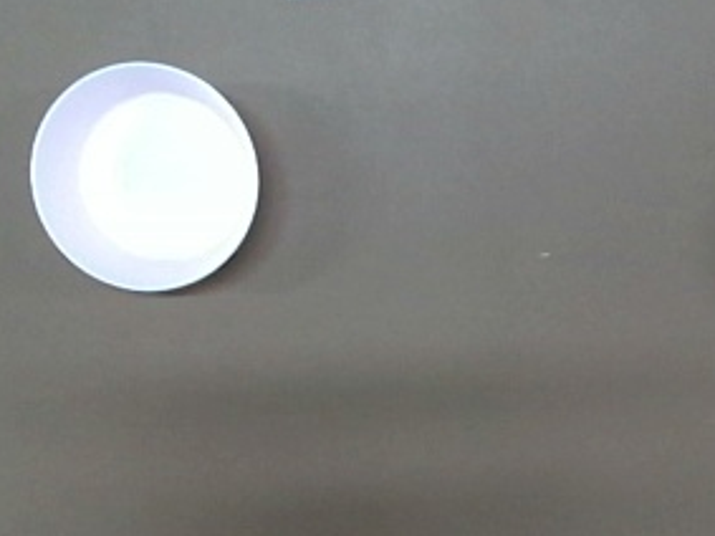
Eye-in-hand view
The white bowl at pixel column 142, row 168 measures 0.12 m across.
